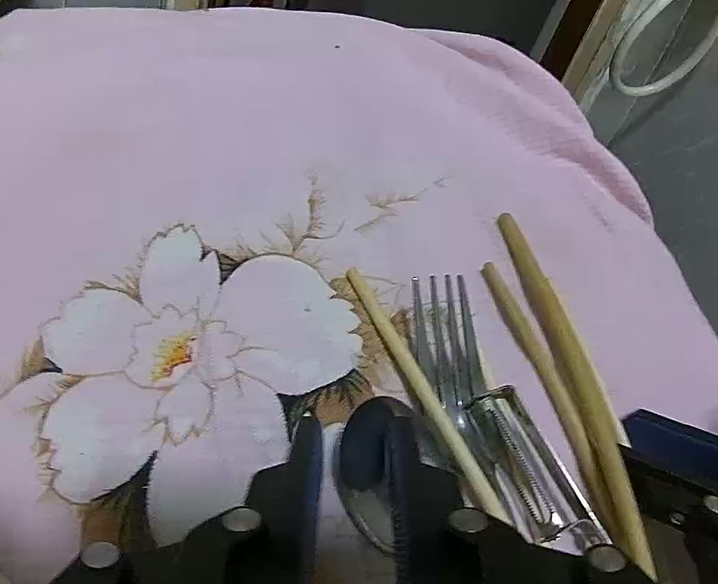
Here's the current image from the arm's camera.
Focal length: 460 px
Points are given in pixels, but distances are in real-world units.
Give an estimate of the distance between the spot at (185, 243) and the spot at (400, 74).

About 19.8 cm apart.

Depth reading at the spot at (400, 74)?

I'd say 27.9 cm.

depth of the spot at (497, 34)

101.7 cm.

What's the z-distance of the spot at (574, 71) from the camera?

The spot at (574, 71) sits about 76.3 cm away.

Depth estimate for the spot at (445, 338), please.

16.0 cm.

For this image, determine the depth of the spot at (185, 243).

15.3 cm or so.

